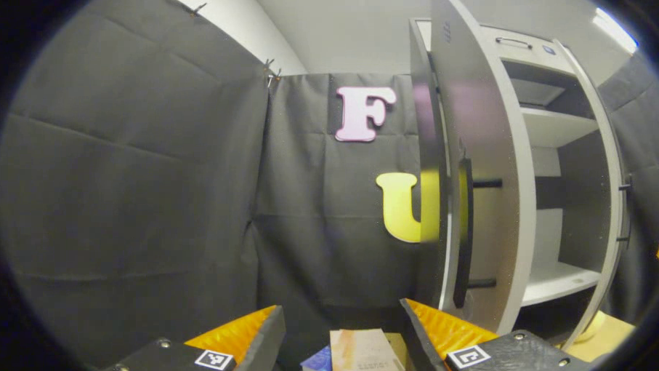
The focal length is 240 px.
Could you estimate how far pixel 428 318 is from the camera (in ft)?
0.343

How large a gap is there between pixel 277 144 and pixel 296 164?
14.3 centimetres

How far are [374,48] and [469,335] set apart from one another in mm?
2943

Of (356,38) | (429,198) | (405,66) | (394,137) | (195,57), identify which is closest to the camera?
(429,198)

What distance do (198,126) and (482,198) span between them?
2.700ft

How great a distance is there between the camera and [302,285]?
2.765 ft

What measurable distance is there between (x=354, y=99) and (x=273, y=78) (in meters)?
0.477

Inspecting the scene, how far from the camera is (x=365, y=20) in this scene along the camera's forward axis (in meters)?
1.795

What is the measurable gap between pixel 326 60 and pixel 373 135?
2.268 meters

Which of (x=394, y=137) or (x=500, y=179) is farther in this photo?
(x=394, y=137)

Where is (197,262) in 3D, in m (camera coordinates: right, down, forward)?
(-0.424, 0.275, 0.619)

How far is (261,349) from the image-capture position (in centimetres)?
8.4

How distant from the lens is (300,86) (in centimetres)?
111.2

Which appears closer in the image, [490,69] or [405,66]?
[490,69]

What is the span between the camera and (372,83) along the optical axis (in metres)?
1.092

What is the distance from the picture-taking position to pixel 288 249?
87.2 centimetres

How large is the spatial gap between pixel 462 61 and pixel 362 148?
755mm

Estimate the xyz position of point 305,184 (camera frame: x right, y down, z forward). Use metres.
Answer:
(-0.098, -0.005, 0.941)

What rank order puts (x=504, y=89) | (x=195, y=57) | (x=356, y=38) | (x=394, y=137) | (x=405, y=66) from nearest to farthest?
(x=504, y=89)
(x=195, y=57)
(x=394, y=137)
(x=356, y=38)
(x=405, y=66)

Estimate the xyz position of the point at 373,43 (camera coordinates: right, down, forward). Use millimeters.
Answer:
(490, -1855, 2170)

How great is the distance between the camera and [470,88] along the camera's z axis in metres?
0.218

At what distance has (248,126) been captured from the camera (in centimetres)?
94.3

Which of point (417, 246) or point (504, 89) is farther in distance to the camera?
point (417, 246)
